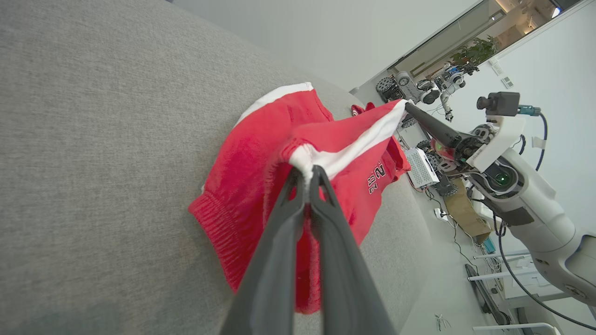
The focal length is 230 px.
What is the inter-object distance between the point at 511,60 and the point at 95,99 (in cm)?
421.8

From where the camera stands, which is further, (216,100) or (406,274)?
(406,274)

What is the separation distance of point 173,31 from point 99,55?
93 millimetres

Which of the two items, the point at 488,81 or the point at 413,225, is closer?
the point at 413,225

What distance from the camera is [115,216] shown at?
127 millimetres

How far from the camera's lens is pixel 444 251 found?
1.769 metres

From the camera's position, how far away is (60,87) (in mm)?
136

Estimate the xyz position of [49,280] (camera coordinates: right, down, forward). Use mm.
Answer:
(-116, 57, 98)

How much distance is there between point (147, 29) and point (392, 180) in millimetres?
450

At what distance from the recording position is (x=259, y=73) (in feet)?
1.027

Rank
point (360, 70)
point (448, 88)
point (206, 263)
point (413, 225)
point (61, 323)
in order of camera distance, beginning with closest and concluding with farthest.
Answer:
point (61, 323)
point (206, 263)
point (413, 225)
point (360, 70)
point (448, 88)

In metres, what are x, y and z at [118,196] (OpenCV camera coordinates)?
(-0.107, 0.022, 0.133)

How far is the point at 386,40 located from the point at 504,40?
3589mm

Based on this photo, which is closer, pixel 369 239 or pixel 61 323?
pixel 61 323

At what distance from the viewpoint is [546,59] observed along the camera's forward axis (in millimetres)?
2633

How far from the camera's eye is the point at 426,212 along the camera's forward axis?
1869 mm

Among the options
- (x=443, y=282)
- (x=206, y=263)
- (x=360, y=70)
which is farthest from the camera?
(x=443, y=282)

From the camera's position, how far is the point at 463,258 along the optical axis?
2.015 metres

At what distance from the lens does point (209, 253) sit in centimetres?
15.6

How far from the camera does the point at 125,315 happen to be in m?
0.113

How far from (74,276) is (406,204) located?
54.5 centimetres

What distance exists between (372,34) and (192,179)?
0.929m

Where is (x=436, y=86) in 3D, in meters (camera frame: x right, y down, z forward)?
(1.758, -0.924, 2.814)
